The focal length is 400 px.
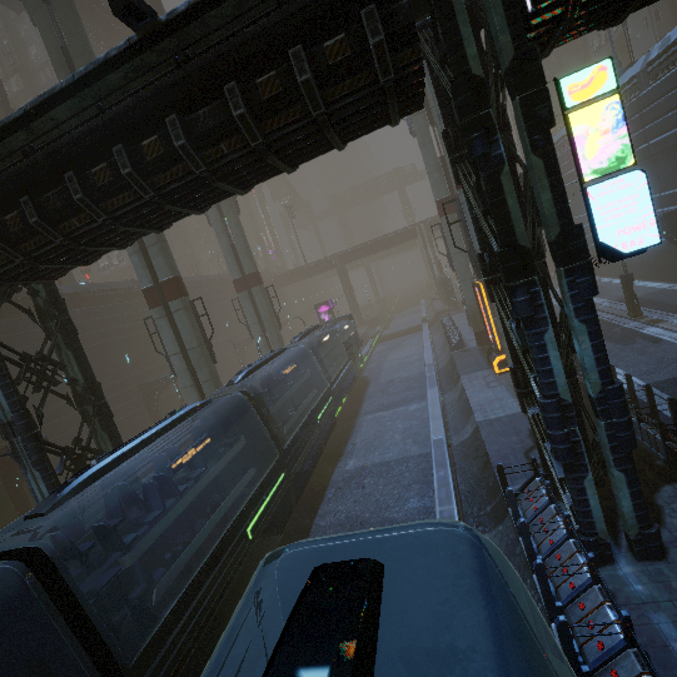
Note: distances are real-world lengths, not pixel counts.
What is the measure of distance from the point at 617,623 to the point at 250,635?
29.4ft

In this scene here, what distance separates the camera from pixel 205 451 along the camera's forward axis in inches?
459

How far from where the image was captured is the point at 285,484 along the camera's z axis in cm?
1404

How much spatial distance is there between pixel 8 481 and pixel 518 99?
2771 centimetres

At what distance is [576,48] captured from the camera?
61599 mm

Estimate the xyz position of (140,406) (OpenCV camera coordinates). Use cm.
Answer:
(-1638, 562, 3210)

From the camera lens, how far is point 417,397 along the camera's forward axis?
83.7 feet

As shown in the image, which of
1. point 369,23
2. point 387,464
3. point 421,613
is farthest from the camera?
point 387,464

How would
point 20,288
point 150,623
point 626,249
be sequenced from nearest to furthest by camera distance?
1. point 626,249
2. point 150,623
3. point 20,288

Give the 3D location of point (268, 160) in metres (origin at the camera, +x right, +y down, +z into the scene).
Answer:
(-1.52, -3.77, 8.56)

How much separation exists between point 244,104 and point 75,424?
2660 cm

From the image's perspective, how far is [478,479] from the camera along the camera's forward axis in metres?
13.9

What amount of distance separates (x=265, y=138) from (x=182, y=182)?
2.09 meters

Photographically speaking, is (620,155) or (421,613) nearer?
(421,613)

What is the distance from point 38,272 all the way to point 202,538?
8.53 meters

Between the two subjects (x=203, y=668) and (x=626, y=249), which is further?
(x=203, y=668)

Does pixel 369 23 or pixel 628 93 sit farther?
pixel 628 93

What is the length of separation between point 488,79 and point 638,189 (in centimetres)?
436

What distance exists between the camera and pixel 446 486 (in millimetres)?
13470

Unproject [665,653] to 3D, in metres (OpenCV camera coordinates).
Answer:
(5.09, 4.94, 6.41)

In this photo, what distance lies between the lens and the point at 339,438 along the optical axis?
75.0ft

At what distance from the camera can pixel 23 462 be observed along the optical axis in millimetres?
10717

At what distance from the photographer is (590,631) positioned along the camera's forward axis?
6599 mm
